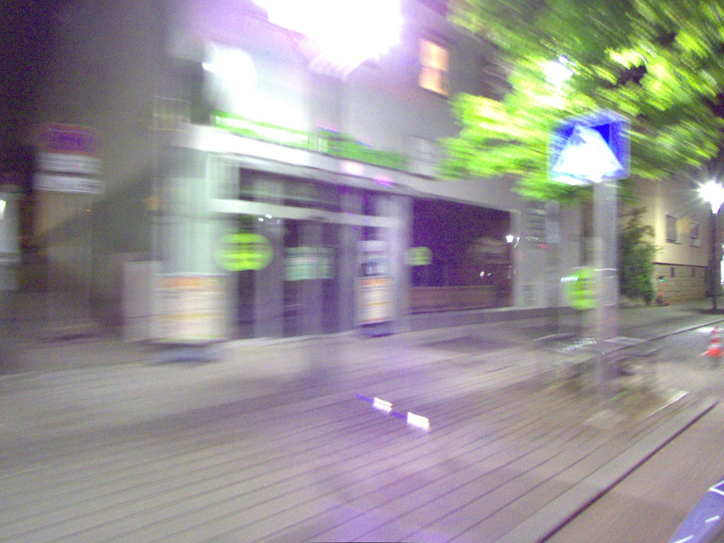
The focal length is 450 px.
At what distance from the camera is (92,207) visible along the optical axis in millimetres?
11878

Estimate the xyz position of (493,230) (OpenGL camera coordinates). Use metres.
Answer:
(3.84, 1.16, -13.00)

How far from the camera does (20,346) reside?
619cm

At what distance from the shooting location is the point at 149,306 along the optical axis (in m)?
7.07

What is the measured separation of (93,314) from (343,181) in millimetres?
5315

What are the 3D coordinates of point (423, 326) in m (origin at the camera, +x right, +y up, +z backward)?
(1.38, -1.18, -9.92)

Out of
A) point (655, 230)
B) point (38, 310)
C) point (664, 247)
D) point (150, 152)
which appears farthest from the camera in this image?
point (664, 247)

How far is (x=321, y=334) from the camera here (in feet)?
28.7

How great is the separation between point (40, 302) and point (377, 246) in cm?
696

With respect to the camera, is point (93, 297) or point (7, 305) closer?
point (7, 305)

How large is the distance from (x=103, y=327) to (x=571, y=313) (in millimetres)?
12542

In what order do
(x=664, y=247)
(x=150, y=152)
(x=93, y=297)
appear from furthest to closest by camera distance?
(x=664, y=247) → (x=93, y=297) → (x=150, y=152)

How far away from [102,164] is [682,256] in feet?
79.9

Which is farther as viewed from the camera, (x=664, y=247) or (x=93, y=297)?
(x=664, y=247)

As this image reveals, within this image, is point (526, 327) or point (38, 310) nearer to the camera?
point (38, 310)

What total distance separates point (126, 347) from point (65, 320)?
2.24m

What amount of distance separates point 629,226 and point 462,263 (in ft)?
33.4

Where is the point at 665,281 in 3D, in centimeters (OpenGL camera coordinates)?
(1266, -41, -1868)

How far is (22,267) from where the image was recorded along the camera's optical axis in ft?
48.7

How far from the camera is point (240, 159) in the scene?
6585 millimetres

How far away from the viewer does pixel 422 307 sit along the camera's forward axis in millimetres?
10457

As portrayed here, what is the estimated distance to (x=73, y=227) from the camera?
1400 cm

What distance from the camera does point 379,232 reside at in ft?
31.8
